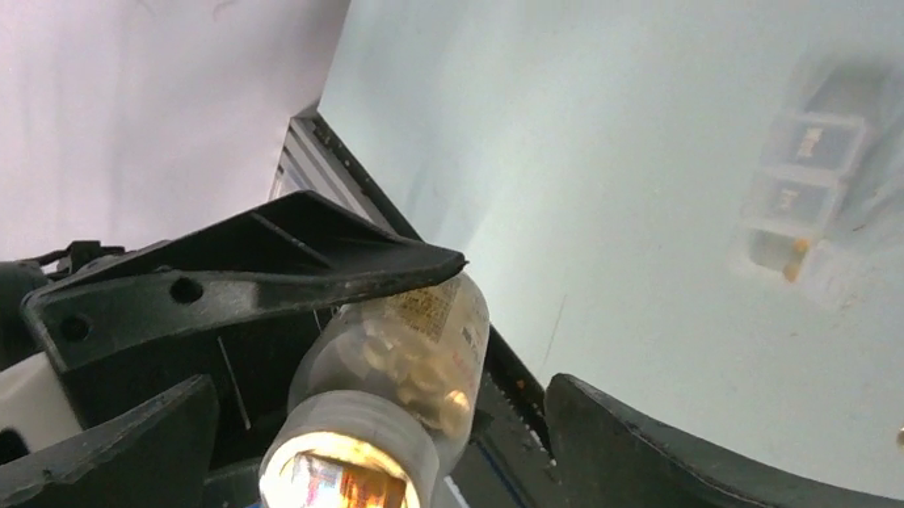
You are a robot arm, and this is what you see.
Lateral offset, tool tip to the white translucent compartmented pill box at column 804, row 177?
Should be 22.7 cm right.

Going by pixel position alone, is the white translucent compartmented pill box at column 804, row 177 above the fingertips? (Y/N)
Y.

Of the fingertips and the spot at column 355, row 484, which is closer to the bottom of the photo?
The spot at column 355, row 484 is closer to the bottom edge than the fingertips.

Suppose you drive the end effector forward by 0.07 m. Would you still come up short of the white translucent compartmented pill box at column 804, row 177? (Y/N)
Y

